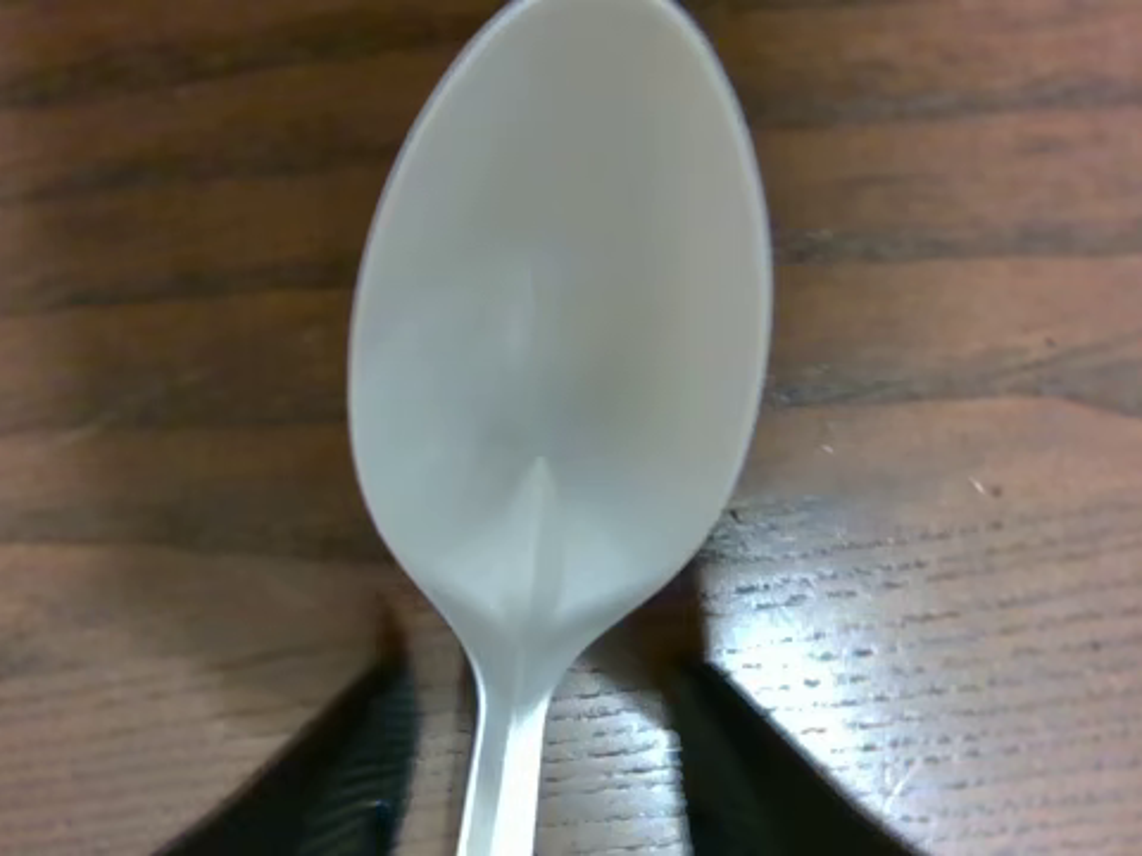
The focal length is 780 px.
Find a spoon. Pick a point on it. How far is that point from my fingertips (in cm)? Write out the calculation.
Where the fingertips would meet: pixel (526, 703), depth ≈ 9.5 cm
Spoon: pixel (562, 305), depth ≈ 7.7 cm
Forward = object depth − fingertip depth = 7.7 − 9.5 = -1.8 cm
Right of the fingertips ≈ 0.4 cm
Down from the fingertips ≈ -4.6 cm
Straight-line distance = √(forward² + right² + down²) = √((-1.8)² + 0.4² + (-4.6)²) = 5.0 cm
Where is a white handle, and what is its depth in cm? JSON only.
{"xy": [510, 728], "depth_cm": 9.6}
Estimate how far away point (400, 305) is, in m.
0.077
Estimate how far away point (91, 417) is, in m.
0.084
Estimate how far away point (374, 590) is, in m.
0.092
